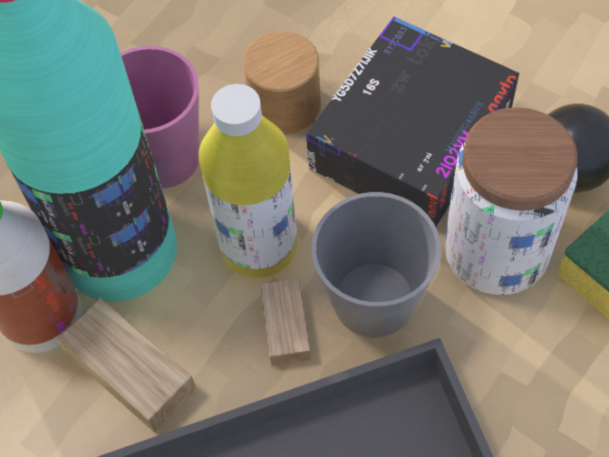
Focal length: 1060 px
1. So how far away from us is the spot at pixel (121, 401) in this picture? (Unit: centimetres)
approx. 73.5 cm
2. Find the distance between the jar seen at (509, 199) and the box seen at (407, 116). (Unit: centimetres)
approx. 15.9 cm
3. How far does the jar seen at (509, 199) lie from the point of view of this shot? (Unit: centimetres)
approx. 66.0 cm
4. What depth would a depth sensor at the camera report for the block seen at (127, 364)? (Unit: centimetres)
approx. 73.1 cm
5. Estimate how far from the lens the cylinder seen at (285, 79) is. (Unit: centimetres)
approx. 80.5 cm
6. The box seen at (407, 116) nearer to the lens than the spot at pixel (231, 150)?
no
